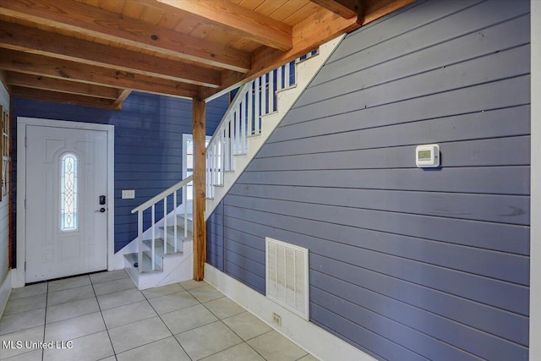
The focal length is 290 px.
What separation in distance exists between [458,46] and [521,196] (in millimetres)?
755

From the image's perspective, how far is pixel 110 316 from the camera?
9.31ft

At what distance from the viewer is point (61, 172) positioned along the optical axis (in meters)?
3.87

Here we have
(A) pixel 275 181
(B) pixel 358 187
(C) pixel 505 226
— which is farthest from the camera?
(A) pixel 275 181

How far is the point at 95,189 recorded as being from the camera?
4.07 meters

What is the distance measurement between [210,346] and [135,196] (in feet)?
9.00

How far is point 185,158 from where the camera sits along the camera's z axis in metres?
4.74

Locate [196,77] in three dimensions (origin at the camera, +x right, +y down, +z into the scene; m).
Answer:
(-0.78, -1.09, 3.08)

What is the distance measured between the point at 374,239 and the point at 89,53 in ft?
8.84

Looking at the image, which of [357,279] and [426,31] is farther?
[357,279]

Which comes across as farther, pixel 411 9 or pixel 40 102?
pixel 40 102

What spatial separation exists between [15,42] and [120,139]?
6.88ft

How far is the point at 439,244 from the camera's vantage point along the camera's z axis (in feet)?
4.84

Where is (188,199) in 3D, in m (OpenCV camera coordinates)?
(-1.34, 0.30, 4.74)

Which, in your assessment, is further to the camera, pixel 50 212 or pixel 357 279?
pixel 50 212

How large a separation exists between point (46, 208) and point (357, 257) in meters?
3.95

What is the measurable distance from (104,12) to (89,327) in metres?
2.61

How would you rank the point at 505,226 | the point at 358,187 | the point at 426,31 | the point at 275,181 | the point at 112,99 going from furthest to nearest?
the point at 112,99 > the point at 275,181 > the point at 358,187 > the point at 426,31 > the point at 505,226

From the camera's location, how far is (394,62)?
1.67 meters

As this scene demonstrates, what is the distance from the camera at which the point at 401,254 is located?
164 cm

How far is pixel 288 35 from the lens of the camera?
2.27 m

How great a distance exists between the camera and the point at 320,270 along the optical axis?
2160 millimetres

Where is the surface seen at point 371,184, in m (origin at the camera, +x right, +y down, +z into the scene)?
(0.62, 0.03, 1.80)
